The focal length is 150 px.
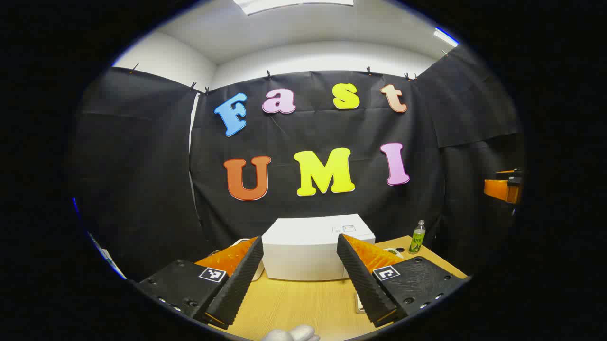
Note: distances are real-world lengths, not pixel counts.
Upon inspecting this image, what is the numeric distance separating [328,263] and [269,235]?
0.231 meters

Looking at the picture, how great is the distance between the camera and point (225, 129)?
2.840 feet

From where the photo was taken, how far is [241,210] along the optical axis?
82.4 centimetres

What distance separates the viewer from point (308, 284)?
421 mm

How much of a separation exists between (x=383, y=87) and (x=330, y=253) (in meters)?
1.223

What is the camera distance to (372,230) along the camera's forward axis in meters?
0.775

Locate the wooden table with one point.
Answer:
(303,302)

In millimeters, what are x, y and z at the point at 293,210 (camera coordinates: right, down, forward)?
(-47, 245, 838)

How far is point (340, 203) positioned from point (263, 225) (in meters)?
0.471

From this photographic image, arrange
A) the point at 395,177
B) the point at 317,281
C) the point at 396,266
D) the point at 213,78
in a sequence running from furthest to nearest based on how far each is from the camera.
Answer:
the point at 213,78, the point at 395,177, the point at 317,281, the point at 396,266

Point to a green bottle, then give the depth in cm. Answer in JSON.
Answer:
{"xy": [417, 237], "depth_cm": 44.8}

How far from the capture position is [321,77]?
0.884 meters

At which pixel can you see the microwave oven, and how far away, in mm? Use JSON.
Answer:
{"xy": [316, 254], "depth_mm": 408}

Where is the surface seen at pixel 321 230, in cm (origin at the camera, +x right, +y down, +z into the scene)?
(7.0, 23.6, 49.7)

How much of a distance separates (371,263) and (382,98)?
3.767 ft

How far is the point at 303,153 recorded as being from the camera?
2.828 feet

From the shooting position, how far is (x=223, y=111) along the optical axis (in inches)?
33.81

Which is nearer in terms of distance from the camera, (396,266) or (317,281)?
(396,266)

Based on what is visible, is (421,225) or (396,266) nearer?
(396,266)

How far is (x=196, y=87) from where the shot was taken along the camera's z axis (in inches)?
32.80
